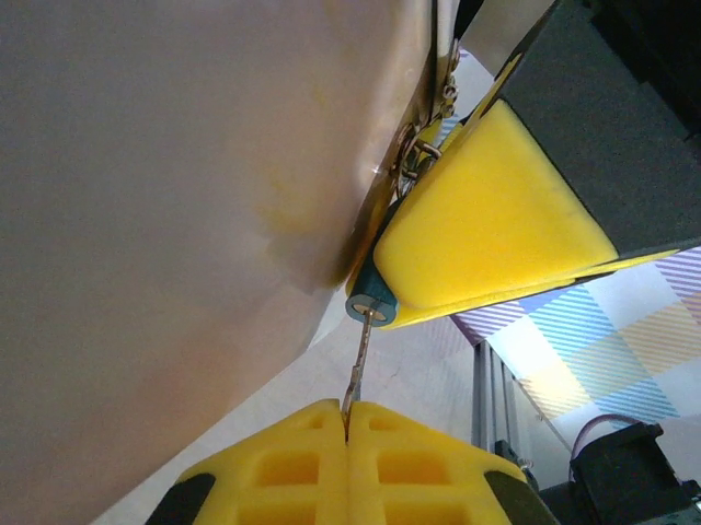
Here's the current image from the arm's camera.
Pixel (x=641, y=272) has a depth from the camera of 23.0 in.
Of pixel (x=536, y=273) and pixel (x=475, y=334), the more remote from the camera is pixel (x=475, y=334).
The camera sees the small blue padlock at (x=369, y=300) at a depth of 3.5 in.
